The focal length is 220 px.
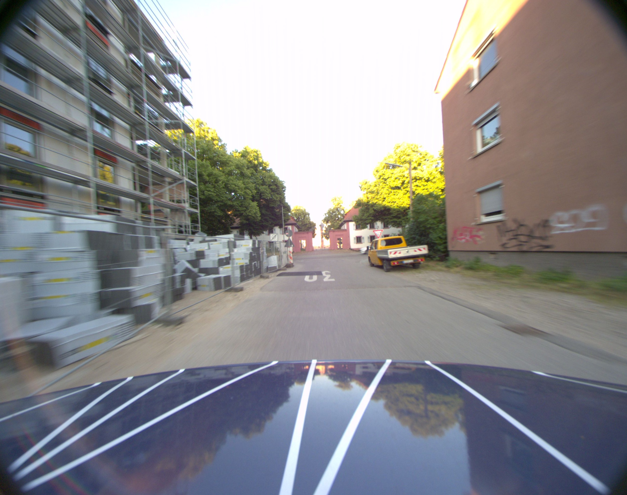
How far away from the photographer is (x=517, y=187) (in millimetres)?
7230

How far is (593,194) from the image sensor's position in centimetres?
527

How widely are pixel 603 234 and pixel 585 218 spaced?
0.53 m

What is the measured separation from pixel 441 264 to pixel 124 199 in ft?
55.8

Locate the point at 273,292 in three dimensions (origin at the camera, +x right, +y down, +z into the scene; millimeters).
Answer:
(-1541, 1576, 8264)

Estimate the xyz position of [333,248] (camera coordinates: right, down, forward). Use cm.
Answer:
(418, -37, 4860)

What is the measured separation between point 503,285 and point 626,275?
8.60ft

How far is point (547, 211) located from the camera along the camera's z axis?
6317mm

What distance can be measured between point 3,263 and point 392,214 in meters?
37.5

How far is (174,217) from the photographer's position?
16.2 meters

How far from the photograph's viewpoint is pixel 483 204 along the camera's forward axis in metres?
8.83

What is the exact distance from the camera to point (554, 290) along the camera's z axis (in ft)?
19.5

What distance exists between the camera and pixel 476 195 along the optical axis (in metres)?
9.06

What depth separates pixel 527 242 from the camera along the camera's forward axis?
6.94 meters

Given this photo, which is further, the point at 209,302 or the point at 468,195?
the point at 468,195

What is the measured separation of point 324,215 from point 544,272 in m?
61.5

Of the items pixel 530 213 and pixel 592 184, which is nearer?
pixel 592 184

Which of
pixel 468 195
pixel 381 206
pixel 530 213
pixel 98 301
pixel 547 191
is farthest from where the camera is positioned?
pixel 381 206

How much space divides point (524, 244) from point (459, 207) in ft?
11.5

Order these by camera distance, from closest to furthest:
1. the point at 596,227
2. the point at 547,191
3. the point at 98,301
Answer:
the point at 98,301 → the point at 596,227 → the point at 547,191

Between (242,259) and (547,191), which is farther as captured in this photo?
(242,259)

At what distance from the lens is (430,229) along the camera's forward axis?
12519mm

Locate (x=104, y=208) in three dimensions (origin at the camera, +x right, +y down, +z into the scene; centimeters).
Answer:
(-994, -197, 1041)
